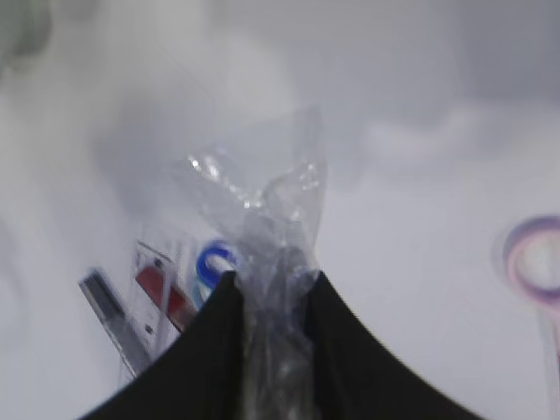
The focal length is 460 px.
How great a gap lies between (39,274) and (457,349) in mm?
299

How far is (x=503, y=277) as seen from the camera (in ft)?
0.639

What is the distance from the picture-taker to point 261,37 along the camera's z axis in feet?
0.661

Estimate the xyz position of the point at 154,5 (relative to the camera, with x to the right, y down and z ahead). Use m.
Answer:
(-0.061, -0.099, 0.220)

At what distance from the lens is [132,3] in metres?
0.225

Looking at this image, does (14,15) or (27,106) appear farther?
(27,106)

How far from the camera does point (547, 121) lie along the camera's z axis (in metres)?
0.166

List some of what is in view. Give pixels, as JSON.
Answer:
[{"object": "plastic sheet", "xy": [265, 202]}]

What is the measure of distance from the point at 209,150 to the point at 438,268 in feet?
0.411

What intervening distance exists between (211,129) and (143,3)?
6.9cm

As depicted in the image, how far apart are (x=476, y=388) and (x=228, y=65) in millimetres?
190

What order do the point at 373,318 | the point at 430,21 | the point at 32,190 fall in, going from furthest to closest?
the point at 32,190 > the point at 373,318 > the point at 430,21

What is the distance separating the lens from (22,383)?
43.3 cm

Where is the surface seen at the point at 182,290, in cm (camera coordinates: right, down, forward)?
(-6.0, 4.9, 28.5)

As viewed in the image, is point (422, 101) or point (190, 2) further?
point (190, 2)

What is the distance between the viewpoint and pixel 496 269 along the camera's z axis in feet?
0.638

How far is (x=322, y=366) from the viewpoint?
0.284 ft

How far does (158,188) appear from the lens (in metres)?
0.265
